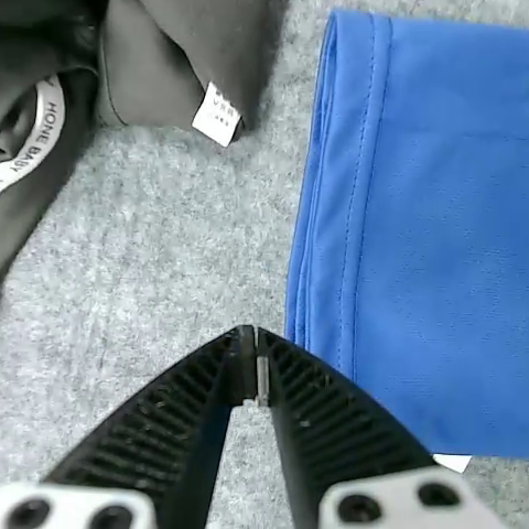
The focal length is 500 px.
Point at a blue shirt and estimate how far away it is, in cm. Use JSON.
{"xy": [486, 220], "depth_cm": 18.2}
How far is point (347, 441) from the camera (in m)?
0.089
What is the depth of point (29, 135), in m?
0.153
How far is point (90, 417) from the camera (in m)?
0.202
